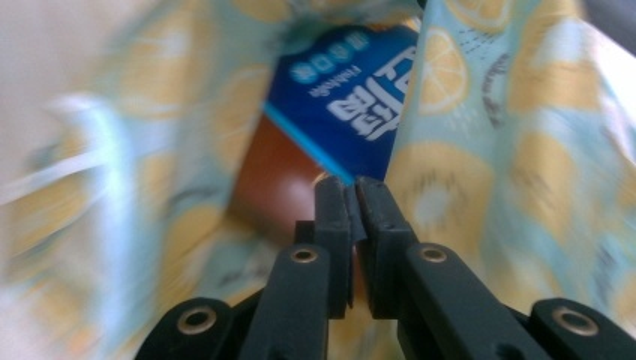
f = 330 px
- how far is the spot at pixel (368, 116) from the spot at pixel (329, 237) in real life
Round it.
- 11 cm
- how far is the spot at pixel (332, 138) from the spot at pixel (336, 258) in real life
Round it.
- 10 cm
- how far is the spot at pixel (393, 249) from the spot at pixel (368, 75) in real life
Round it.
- 13 cm
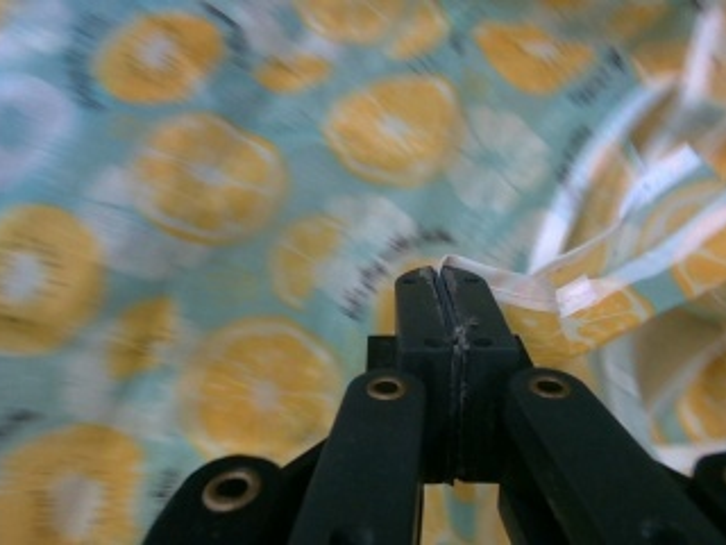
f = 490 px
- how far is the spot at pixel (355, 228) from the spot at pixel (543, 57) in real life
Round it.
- 10 cm
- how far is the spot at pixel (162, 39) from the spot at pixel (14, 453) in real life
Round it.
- 15 cm
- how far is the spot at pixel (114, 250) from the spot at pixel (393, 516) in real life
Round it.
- 15 cm
